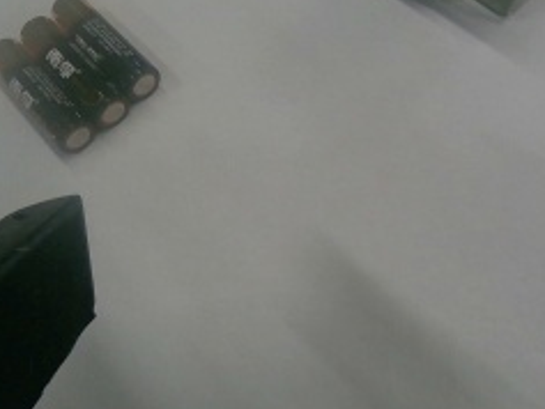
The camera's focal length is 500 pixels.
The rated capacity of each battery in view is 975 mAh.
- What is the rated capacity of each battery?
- The rated capacity of each battery is 975 mAh.
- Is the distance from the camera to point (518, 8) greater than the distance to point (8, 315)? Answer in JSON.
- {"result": true}
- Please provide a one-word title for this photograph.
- Workspace
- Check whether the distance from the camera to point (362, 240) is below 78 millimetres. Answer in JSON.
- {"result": false}
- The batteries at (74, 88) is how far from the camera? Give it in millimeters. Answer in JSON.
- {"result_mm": 169}
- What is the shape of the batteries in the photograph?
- The batteries are cylindrical.
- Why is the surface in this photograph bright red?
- The surface is not bright red; it is a pale grey or off-white.
